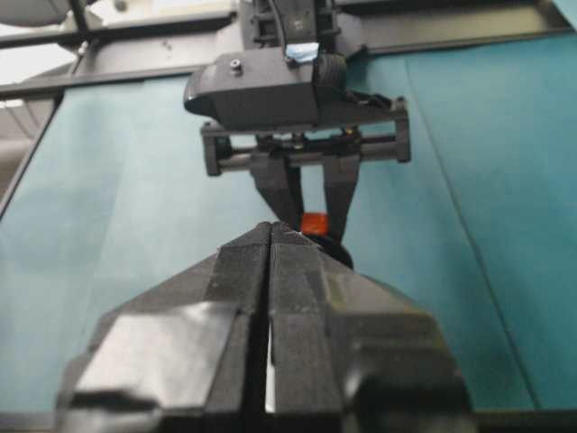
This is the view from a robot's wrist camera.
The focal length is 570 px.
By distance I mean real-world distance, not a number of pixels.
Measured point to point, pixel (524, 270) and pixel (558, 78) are 36.6 cm apart.
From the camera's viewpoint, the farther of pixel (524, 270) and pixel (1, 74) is pixel (1, 74).
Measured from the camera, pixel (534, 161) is 59.0 cm away.
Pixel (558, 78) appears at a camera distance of 71.8 cm.
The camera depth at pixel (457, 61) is 77.5 cm.
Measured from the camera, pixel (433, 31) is 85.2 cm away.
